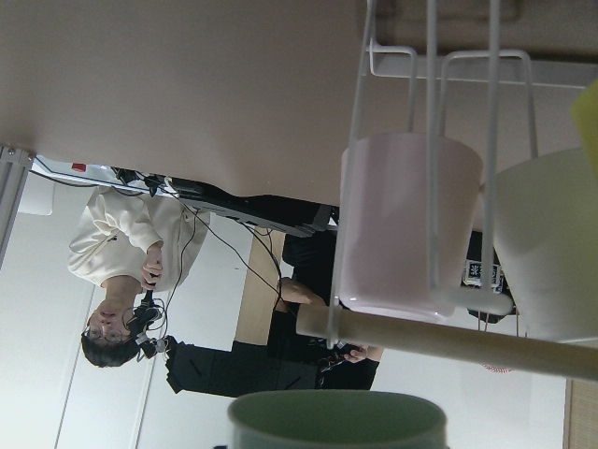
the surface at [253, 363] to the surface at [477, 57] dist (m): 1.118
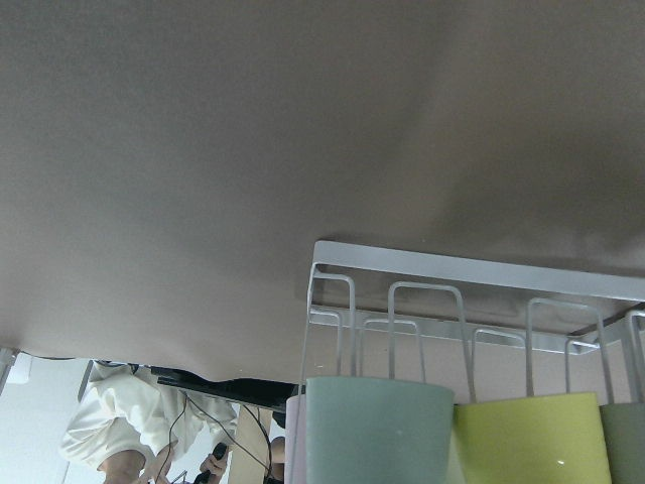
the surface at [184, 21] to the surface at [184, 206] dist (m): 0.126
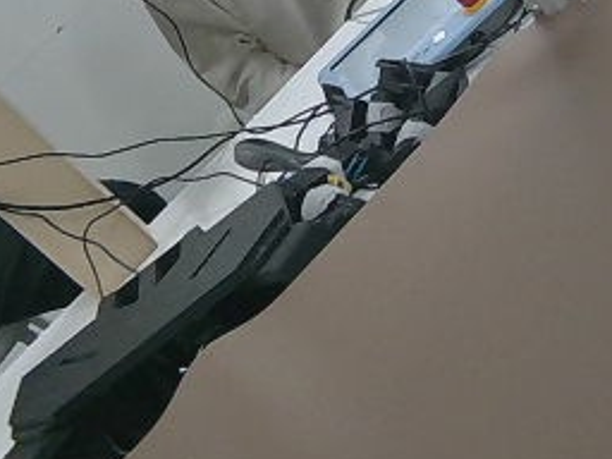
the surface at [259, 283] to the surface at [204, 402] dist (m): 0.092
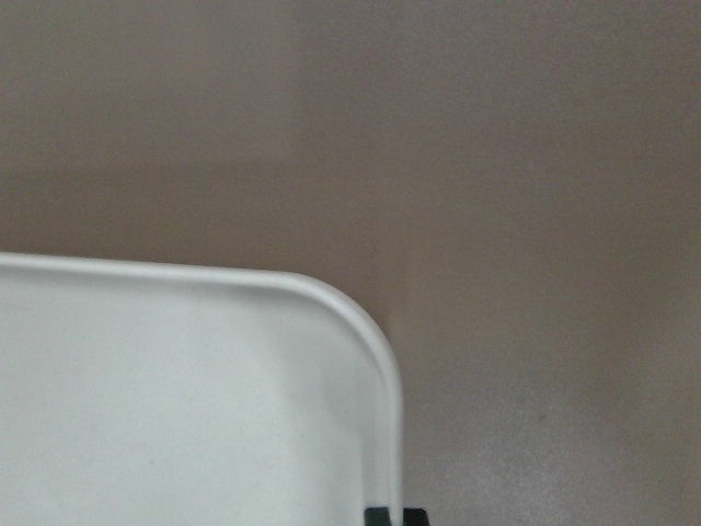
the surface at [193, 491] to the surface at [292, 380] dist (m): 0.064
